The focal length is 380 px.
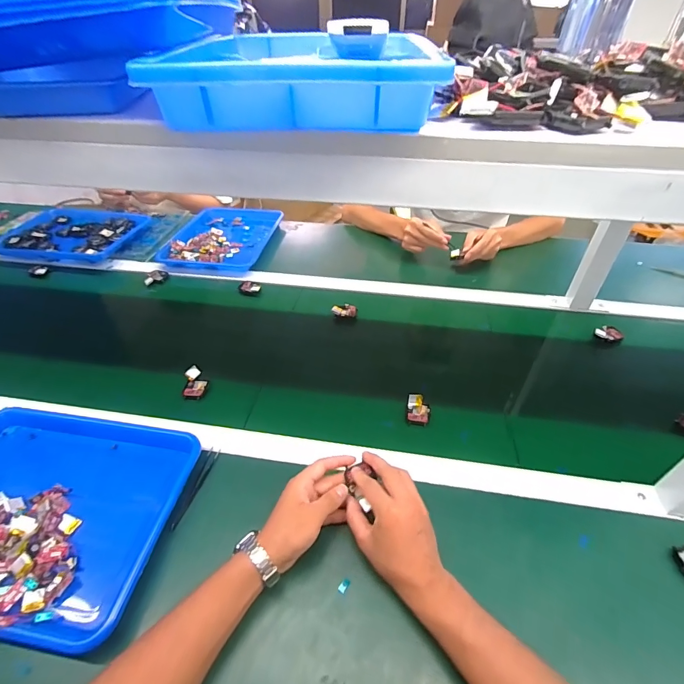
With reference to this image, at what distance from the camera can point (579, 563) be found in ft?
1.42

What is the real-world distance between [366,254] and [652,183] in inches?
29.99

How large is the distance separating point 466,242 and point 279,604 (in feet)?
2.58

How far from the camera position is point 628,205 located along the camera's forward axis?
29.3 centimetres

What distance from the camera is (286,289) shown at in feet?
2.77

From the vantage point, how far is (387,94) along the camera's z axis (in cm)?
26.3

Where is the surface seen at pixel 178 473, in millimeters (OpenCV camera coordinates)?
(-213, 172, 501)

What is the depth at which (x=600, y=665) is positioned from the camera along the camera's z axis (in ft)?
1.24

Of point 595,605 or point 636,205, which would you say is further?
point 595,605

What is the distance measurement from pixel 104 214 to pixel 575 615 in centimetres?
135.3

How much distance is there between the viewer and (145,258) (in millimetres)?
924

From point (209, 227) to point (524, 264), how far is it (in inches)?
35.33

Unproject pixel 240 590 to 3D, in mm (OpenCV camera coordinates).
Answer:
(-101, 246, 379)

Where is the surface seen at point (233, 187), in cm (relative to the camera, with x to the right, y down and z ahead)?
(-9.1, -12.9, 31.9)

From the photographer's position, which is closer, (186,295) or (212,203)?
(186,295)

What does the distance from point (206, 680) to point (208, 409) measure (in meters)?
0.34

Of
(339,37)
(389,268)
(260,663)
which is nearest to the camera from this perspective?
(339,37)

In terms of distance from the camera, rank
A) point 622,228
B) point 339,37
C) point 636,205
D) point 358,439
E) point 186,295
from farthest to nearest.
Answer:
1. point 186,295
2. point 622,228
3. point 358,439
4. point 339,37
5. point 636,205

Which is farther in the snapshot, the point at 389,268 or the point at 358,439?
the point at 389,268

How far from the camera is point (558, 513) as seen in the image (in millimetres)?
477

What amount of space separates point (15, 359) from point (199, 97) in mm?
1318

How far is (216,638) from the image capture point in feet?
1.18

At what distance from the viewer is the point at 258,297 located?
32.56 inches
